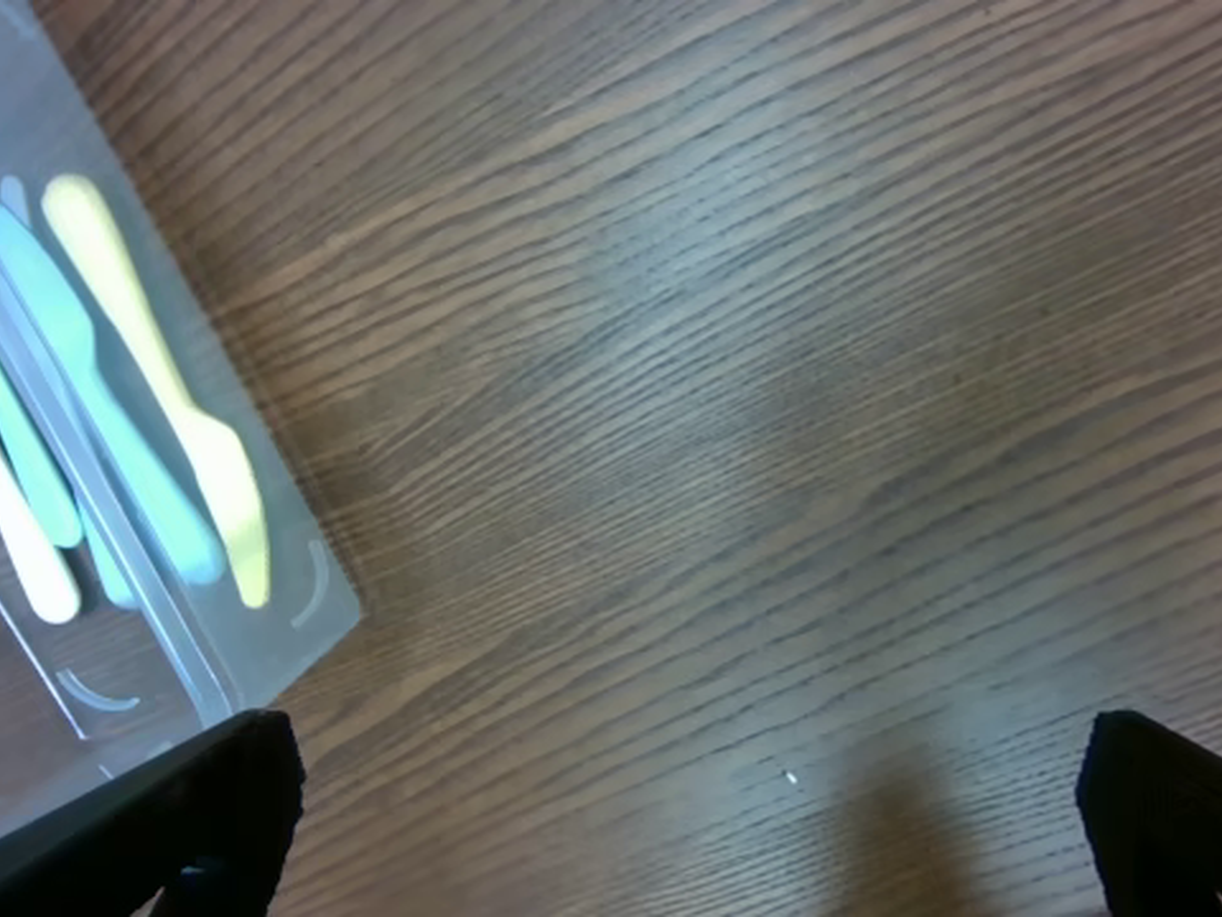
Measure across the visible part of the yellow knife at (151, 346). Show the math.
Actual size: about 16.6 cm
Edges: (64, 177), (269, 576)
Apparent size = sqrt((269 - 64)^2 + (576 - 177)^2) = 449 px
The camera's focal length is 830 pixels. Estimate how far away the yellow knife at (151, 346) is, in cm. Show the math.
Distance = focal length * actual size / apparent size = 830 * 16.6 / 449 = 30.7 cm
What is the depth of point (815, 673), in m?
0.304
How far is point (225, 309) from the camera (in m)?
0.316
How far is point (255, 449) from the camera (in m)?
0.324
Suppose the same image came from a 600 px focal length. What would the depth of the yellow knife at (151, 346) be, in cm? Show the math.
Distance = focal length * actual size / apparent size = 600 * 16.6 / 449 = 22.2 cm
